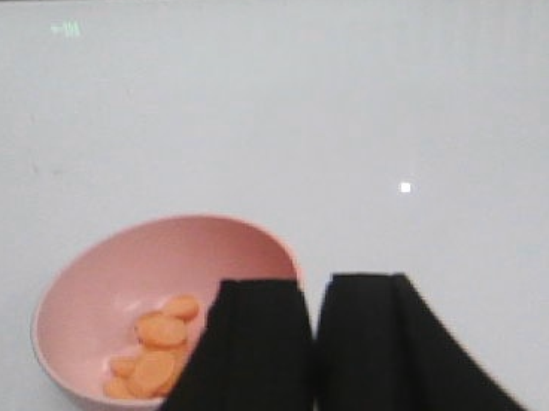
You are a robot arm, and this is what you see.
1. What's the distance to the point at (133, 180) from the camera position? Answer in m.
0.573
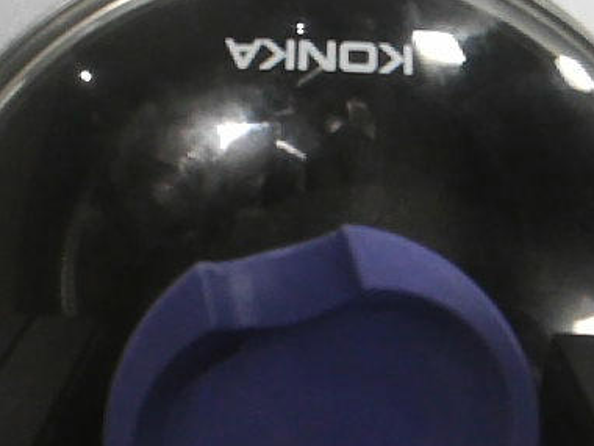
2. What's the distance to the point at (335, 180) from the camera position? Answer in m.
0.145
